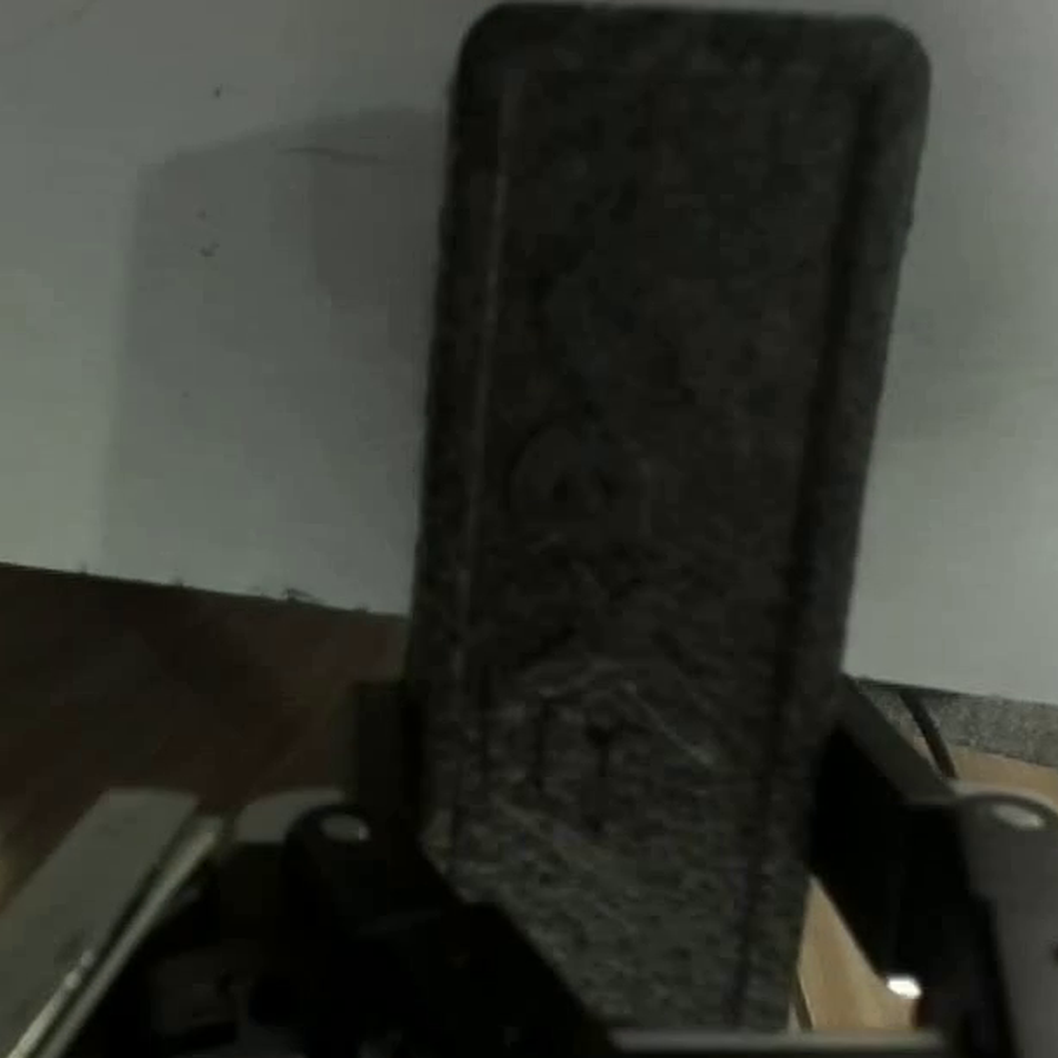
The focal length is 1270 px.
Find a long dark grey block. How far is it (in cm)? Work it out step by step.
Location: (666, 384)
Edge pixels: (422, 493), (859, 531)
Size in the image = √((859 - 422)² + (531 - 493)²) = 439 px
Real size ≈ 5.0 cm
Depth = focal length × real size / size in the image = 1270 × 5.0 / 439 = 14.5 cm
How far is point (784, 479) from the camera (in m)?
0.14
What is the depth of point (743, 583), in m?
0.15
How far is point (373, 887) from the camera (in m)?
0.11
